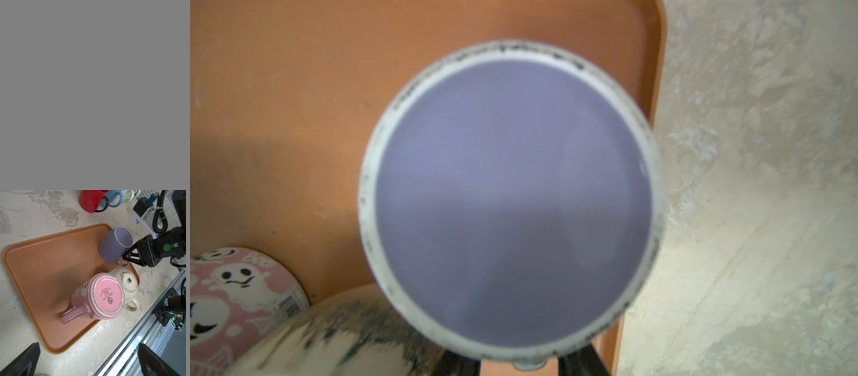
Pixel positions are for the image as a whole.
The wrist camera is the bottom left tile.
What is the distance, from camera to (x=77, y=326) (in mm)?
275

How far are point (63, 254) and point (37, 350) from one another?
26.0 cm

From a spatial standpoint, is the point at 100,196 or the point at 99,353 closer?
the point at 99,353

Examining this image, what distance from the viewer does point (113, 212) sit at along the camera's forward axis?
1.583ft

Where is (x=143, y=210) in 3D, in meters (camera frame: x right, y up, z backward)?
(0.122, 0.166, -0.254)

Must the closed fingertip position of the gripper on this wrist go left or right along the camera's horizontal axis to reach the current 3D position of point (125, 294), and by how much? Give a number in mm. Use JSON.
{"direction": "right", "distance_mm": 85}

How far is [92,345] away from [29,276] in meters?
0.23

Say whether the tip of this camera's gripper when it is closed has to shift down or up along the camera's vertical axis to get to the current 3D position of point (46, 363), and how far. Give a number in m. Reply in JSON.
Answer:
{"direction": "down", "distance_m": 0.117}

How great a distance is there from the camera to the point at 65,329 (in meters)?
0.26

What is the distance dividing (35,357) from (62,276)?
0.721 ft

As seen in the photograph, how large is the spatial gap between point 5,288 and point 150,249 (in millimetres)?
350

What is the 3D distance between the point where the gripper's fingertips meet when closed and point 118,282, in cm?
14.5

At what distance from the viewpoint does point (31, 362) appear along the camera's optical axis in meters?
0.08

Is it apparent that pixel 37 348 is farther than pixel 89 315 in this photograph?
No

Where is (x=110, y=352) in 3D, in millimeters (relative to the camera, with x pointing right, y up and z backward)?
(47, -182, -302)

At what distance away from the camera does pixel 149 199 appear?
255 mm

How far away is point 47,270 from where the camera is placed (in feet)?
0.91

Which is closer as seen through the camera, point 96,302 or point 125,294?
point 96,302

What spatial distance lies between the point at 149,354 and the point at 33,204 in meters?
0.42

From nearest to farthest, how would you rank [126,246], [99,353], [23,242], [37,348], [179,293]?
1. [37,348]
2. [23,242]
3. [99,353]
4. [126,246]
5. [179,293]

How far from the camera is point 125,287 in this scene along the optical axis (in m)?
0.27

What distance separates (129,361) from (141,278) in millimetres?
283

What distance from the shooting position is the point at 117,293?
216 millimetres

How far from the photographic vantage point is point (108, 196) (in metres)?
0.40

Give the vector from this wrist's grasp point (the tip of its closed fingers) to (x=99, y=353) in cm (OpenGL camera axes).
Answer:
(2.1, -13.0, -19.2)

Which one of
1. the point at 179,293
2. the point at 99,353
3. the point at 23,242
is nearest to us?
the point at 23,242

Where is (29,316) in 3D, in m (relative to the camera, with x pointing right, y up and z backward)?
(-0.140, -0.070, -0.226)
